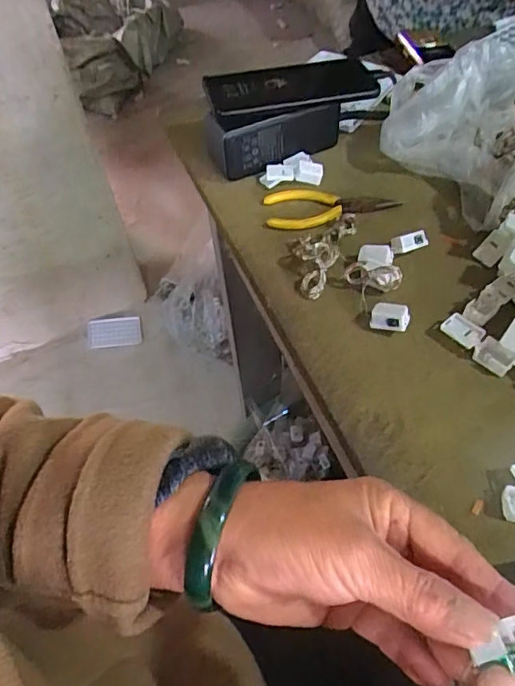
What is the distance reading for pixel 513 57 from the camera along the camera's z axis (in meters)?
0.448

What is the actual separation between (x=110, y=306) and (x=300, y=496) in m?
1.157

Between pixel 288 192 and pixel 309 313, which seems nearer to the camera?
pixel 309 313

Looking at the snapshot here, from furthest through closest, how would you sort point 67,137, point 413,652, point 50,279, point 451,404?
point 50,279
point 67,137
point 451,404
point 413,652

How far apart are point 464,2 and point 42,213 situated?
820mm

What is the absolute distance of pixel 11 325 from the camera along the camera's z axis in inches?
48.35

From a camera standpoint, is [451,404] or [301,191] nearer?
[451,404]

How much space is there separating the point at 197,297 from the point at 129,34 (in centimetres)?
113.2

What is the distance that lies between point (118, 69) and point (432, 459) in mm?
1830

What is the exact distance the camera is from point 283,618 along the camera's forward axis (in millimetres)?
243

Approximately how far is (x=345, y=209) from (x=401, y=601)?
34.7 centimetres

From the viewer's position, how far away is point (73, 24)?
5.802ft

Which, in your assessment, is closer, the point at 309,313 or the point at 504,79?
the point at 309,313

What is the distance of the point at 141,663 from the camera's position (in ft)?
1.065

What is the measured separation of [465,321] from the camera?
384mm

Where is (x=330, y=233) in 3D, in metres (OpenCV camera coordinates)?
(0.063, -0.094, 0.446)

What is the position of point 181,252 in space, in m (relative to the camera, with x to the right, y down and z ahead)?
(-0.230, -0.273, 1.555)

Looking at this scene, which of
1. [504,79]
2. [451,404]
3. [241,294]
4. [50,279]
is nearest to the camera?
[451,404]

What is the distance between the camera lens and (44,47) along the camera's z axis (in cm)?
81.4

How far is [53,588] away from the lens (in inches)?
9.60

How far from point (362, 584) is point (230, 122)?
40.3 centimetres

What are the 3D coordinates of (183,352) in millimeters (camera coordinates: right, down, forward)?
(-174, 22, 1216)

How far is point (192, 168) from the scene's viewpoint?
54.6cm
